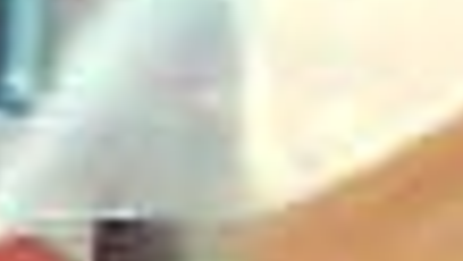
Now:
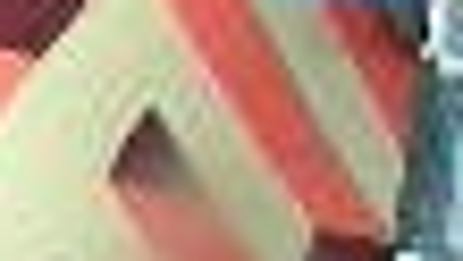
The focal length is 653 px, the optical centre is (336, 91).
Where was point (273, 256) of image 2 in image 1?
[60, 232]
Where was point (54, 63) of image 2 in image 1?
out of view
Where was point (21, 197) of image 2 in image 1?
out of view
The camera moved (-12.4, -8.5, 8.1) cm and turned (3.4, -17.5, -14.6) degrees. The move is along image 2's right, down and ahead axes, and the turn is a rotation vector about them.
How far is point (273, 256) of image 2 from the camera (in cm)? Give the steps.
Same point in image 1: (60, 232)
Lens distortion: too large to triangulate
Depth ≈ 162.2 cm
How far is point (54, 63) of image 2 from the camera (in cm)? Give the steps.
Same point in image 1: out of view, so can't triangulate
Depth ≈ 154.4 cm
